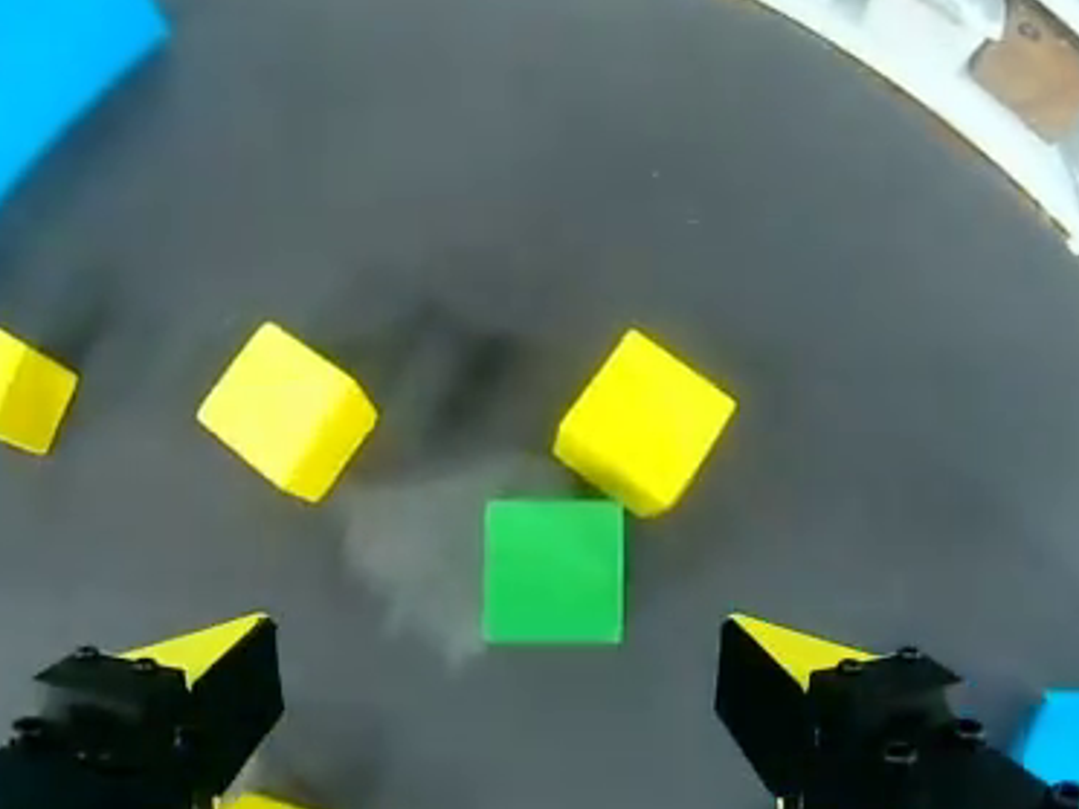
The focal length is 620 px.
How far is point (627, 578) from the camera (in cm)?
14.7
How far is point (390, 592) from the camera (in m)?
0.147
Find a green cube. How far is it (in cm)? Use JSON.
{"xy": [549, 549], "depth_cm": 12.2}
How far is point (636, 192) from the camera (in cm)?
17.8
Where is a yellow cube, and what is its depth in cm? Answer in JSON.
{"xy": [648, 418], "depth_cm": 13.0}
